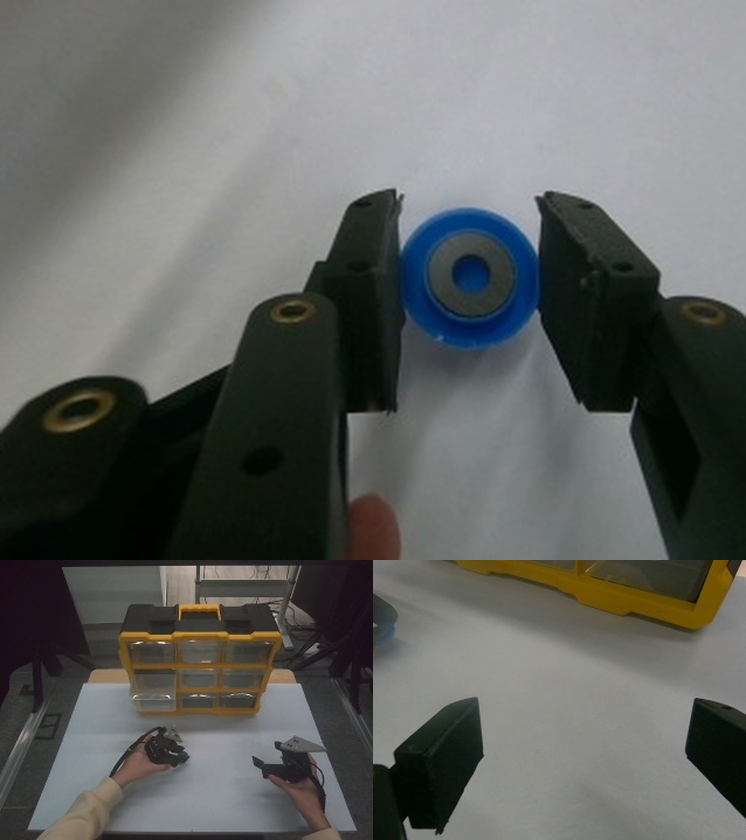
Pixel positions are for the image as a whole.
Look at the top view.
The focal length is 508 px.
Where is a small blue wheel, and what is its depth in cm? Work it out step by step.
Pixel: (467, 318)
Opposite edges: (469, 209), (469, 346)
Apparent size = 346 - 209 = 137 px
Physical size ≈ 2.6 cm
Depth = focal length × physical size / apparent size = 508 × 2.6 / 137 = 9.6 cm
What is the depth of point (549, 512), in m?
0.110
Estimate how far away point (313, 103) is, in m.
0.136
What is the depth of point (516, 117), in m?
0.139
